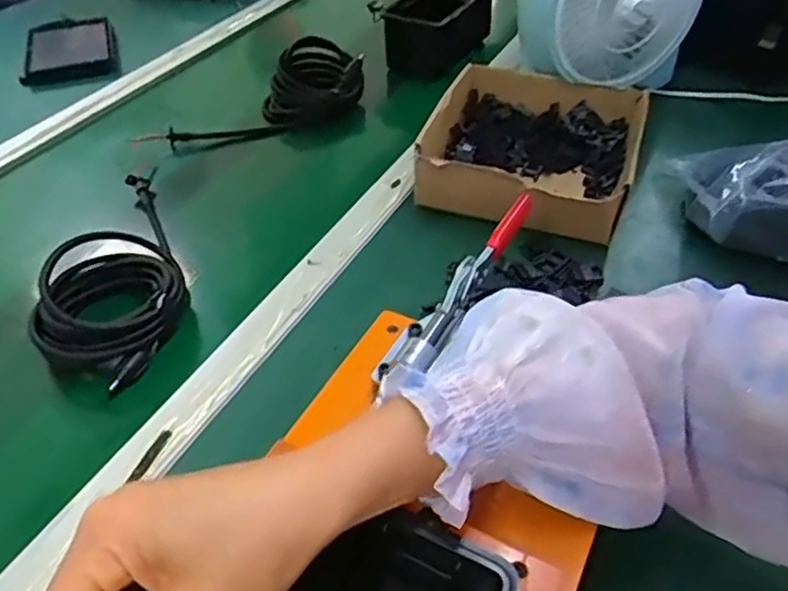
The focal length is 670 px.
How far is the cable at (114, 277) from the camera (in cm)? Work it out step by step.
Endpoints: (155, 170), (109, 395)
Physical size ≈ 21.1 cm
Size in the image = √((155 - 109)² + (395 - 170)²) = 230 px
Depth = focal length · physical size / size in the image = 670 · 21.1 / 230 = 61.5 cm
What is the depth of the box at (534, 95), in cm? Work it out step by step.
Endpoints: (421, 128), (636, 170)
Physical size ≈ 23.5 cm
Size in the image = √((636 - 421)² + (170 - 128)²) = 219 px
Depth = focal length · physical size / size in the image = 670 · 23.5 / 219 = 71.9 cm
